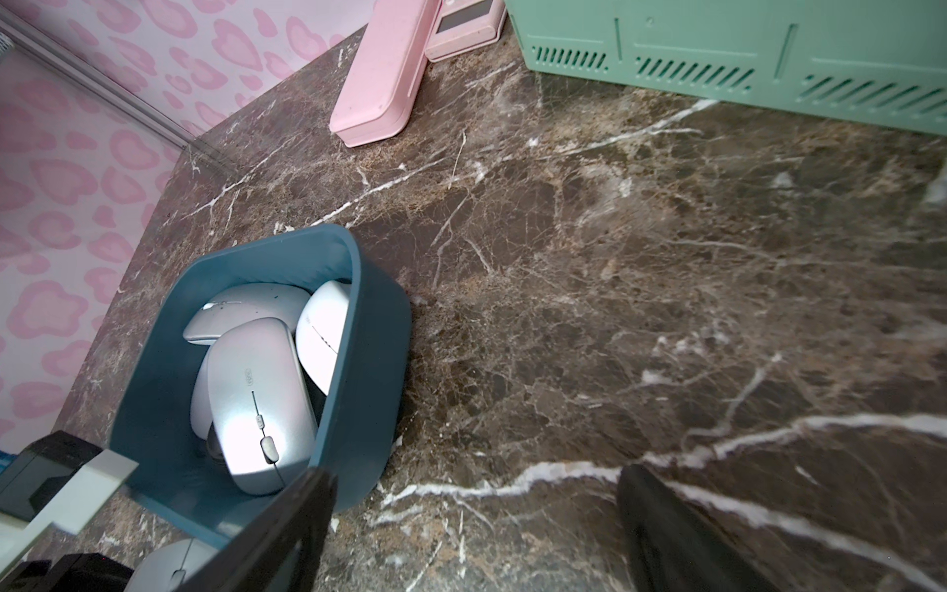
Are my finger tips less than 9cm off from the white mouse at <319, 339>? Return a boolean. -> False
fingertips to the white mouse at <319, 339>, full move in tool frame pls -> Left: 10.3cm, down: 3.5cm and forward: 12.5cm
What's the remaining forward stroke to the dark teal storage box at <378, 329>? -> Approximately 10.0cm
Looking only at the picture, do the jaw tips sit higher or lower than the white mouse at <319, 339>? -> Lower
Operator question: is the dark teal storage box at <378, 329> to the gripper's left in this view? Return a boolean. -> True
